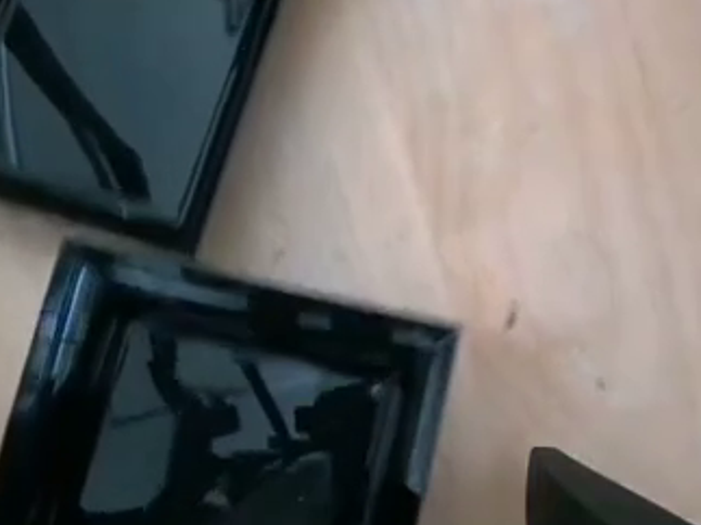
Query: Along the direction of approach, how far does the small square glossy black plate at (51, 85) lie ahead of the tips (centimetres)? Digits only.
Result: 3.0
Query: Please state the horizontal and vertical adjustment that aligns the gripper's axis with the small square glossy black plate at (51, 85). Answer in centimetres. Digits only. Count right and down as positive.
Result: [-6.2, -5.7]
